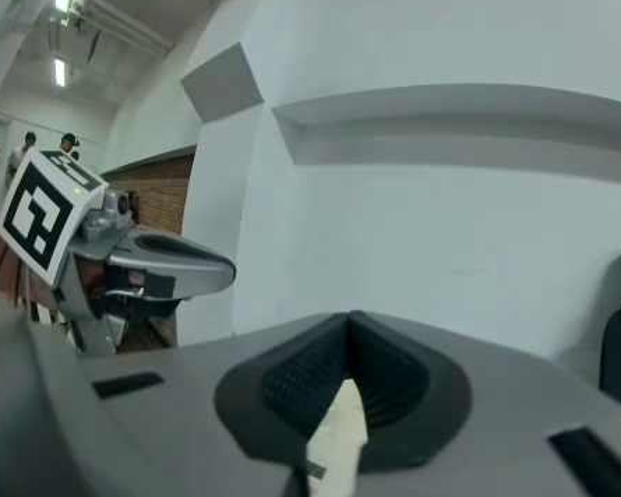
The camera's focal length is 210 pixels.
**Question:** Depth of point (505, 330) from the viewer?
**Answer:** 42cm

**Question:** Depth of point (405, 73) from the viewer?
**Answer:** 36cm

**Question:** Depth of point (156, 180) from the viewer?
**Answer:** 141cm

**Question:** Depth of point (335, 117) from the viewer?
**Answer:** 60cm

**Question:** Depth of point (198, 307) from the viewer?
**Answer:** 71cm

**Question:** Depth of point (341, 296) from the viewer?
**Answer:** 66cm

